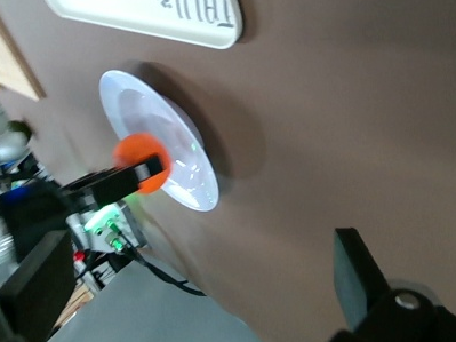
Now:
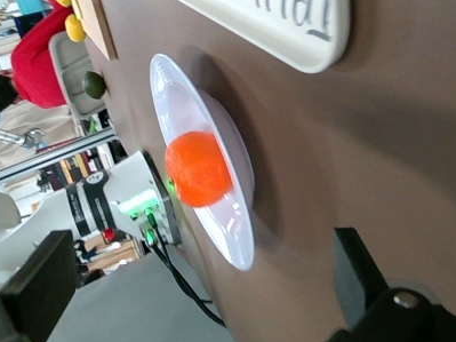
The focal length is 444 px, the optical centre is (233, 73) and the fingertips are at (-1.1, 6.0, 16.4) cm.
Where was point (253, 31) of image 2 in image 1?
[180, 33]
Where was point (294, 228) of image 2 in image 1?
[240, 165]
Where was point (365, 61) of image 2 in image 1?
[255, 32]
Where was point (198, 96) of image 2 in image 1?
[151, 91]
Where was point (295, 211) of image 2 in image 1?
[238, 149]
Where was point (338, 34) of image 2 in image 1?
[237, 21]
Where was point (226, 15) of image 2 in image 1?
[158, 28]
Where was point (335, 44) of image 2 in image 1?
[236, 27]
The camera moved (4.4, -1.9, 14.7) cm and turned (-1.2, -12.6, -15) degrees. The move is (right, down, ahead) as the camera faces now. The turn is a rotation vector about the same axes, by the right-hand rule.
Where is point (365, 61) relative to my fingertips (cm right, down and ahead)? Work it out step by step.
In image 1: (255, 32)
Lens distortion: small, but the shift is too small to rely on once the turn is undone
Depth: about 20.8 cm
Right of the camera = (x - centre x) * depth / focal length = (365 - 233) * 20.8 / 444 = 6.2 cm
Down from the camera = (y - centre y) * depth / focal length = (61 - 73) * 20.8 / 444 = -0.6 cm
Offset = (right, down, depth) - fingertips = (6.2, -0.6, 20.8) - (-1.1, 6.0, 16.4) = (7.3, -6.6, 4.4) cm
Between the fingers? no
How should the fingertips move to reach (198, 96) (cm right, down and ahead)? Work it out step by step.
In image 1: (151, 91)
Lens distortion: small
With the camera's turn undone = (151, 91) rotated by (1.2, 12.6, 15) degrees = (248, 73)
Shift in x = 248 - 198 = 50 px
Pixels from centre = 248 - 233 = 15 px
Depth = (focal length * move right - pixels from centre * move ahead) / shift = (444 * 4.4 - 15 * 14.7) / 50 = (1953.6 - 220.5) / 50 = 1733.1 / 50 = 34.7 cm
Right of the camera = (x - centre x) * depth / focal length = (198 - 233) * 34.7 / 444 = -2.7 cm
Down from the camera = (y - centre y) * depth / focal length = (96 - 73) * 34.7 / 444 = 1.8 cm
Offset = (right, down, depth) - fingertips = (-2.7, 1.8, 34.7) - (-1.1, 6.0, 16.4) = (-1.6, -4.2, 18.3) cm
Between the fingers? no
